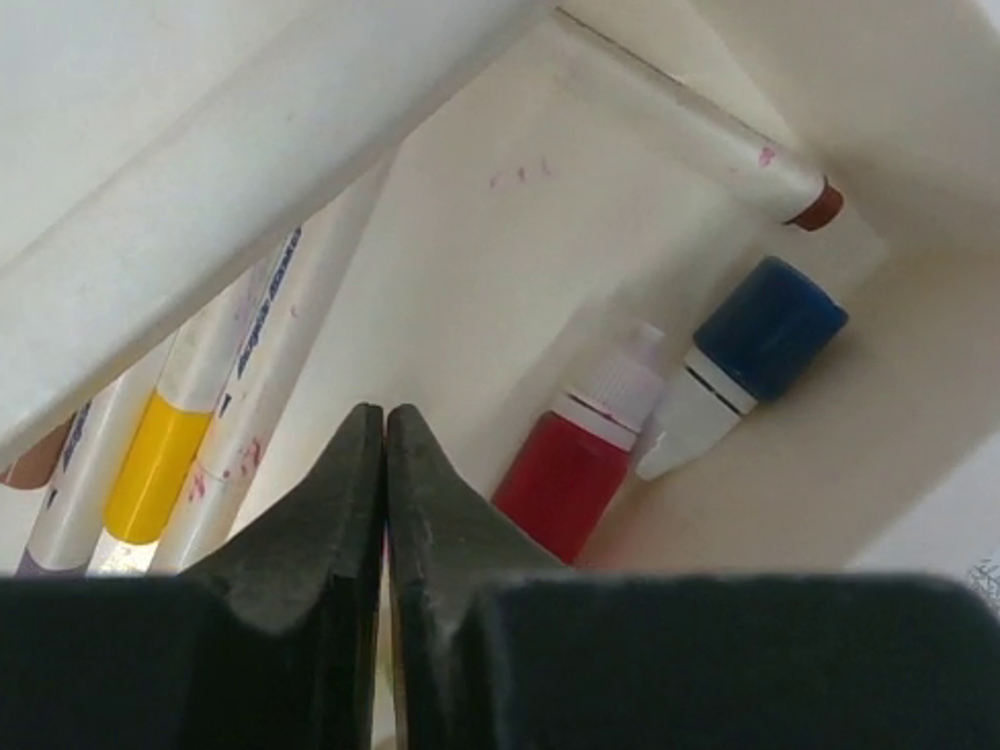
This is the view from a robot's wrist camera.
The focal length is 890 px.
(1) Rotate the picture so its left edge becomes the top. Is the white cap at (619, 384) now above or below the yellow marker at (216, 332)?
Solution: below
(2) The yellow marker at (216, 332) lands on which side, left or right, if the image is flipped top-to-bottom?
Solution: left
